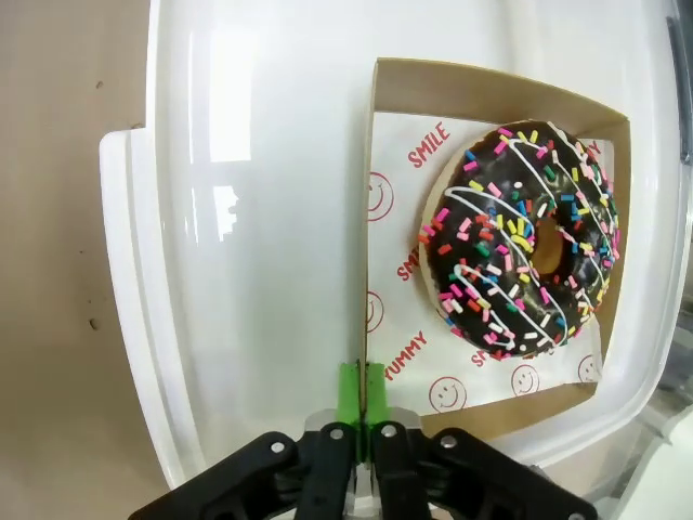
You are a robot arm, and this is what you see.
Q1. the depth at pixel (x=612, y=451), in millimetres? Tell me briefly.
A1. The depth of pixel (x=612, y=451) is 250mm.

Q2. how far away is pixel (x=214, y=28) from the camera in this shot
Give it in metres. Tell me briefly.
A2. The range from the camera to pixel (x=214, y=28) is 0.116m.

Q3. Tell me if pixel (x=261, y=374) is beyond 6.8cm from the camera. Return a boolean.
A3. true

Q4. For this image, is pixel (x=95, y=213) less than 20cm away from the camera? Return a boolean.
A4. true

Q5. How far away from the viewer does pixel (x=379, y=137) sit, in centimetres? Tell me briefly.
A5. Looking through the camera, pixel (x=379, y=137) is about 13.8cm away.

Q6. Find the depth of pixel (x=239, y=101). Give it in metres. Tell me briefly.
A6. The camera sees pixel (x=239, y=101) at a depth of 0.126m.

